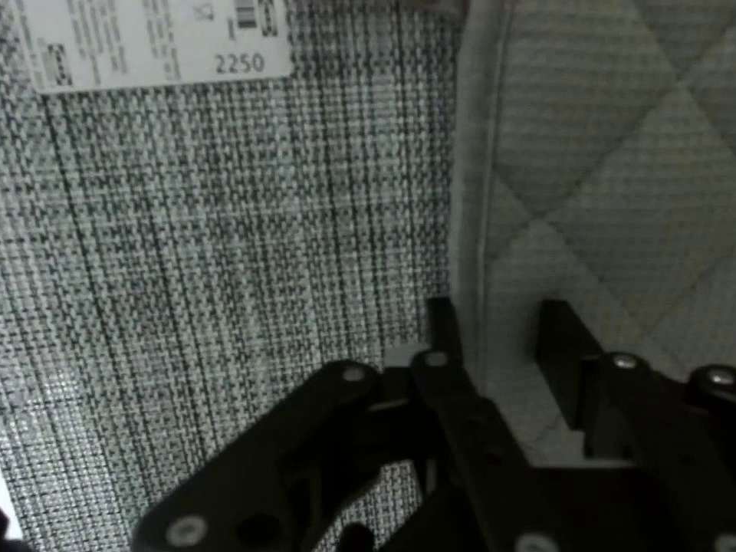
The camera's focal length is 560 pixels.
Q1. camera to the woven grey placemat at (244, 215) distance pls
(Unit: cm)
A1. 15.0 centimetres.

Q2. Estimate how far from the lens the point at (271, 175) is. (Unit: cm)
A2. 14.8 centimetres.

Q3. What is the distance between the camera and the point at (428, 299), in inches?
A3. 6.4 inches.

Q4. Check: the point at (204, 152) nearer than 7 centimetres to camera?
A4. Nope.

